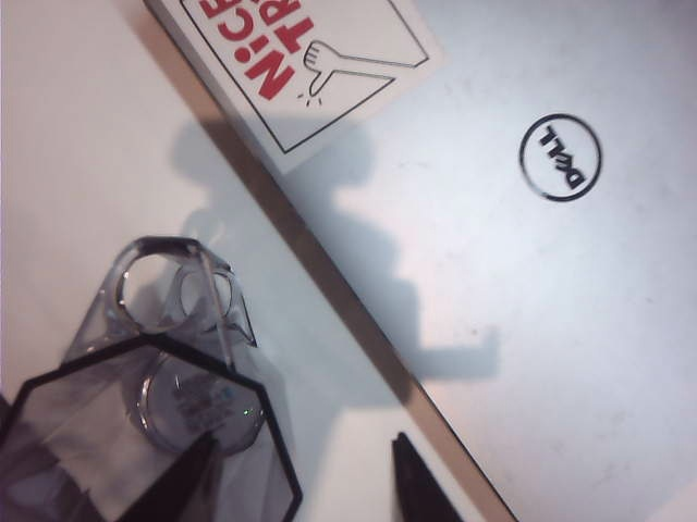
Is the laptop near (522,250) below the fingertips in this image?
no
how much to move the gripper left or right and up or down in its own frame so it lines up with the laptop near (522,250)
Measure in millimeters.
right 82, down 33
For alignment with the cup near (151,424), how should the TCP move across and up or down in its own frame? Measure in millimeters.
left 84, down 99
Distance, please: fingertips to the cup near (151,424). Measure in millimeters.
156
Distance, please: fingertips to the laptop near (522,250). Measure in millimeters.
160
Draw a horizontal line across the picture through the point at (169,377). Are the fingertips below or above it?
below
